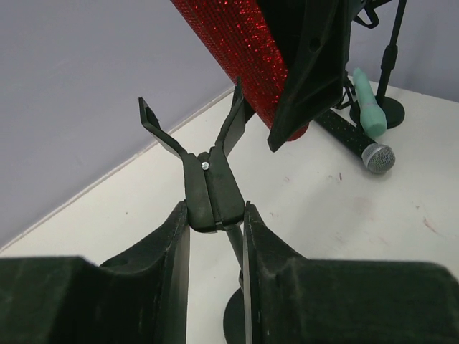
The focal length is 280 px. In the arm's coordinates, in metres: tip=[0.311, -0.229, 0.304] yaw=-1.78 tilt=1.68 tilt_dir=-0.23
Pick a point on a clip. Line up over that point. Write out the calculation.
Clip: pixel (208, 180)
Spot straight below the gripper: (219, 210)
Gap right in the image ~ -0.002 m
Gap up in the image ~ 0.004 m
Image right, in the arm's axes = (cos(yaw), sin(yaw)) = (cos(-1.78), sin(-1.78)) = (-0.208, -0.978)
Image up, in the arm's axes = (-sin(yaw), cos(yaw)) = (0.978, -0.208)
Move = gap right * image right + gap up * image up = -0.002 * (-0.208, -0.978) + 0.004 * (0.978, -0.208) = (0.004, 0.001) m
Target = tip + move = (0.311, -0.229) + (0.004, 0.001) = (0.315, -0.228) m
Distance to move = sqrt(0.004**2 + 0.001**2) = 0.004 m
Lined up to begin with (within 0.02 m)? 0.004 < 0.02, so yes
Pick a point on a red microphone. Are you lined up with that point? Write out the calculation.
Red microphone: pixel (244, 50)
Spot straight below the gripper: (219, 210)
Gap right in the image ~ 0.023 m
Gap up in the image ~ 0.083 m
Image right, in the arm's axes = (cos(yaw), sin(yaw)) = (cos(-1.78), sin(-1.78)) = (-0.208, -0.978)
Image up, in the arm's axes = (-sin(yaw), cos(yaw)) = (0.978, -0.208)
Move = gap right * image right + gap up * image up = 0.023 * (-0.208, -0.978) + 0.083 * (0.978, -0.208) = (0.076, -0.040) m
Target = tip + move = (0.311, -0.229) + (0.076, -0.040) = (0.387, -0.269) m
Distance to move = sqrt(0.076**2 + (-0.040)**2) = 0.086 m
Lined up (within 0.02 m)? 0.086 >= 0.02, so no
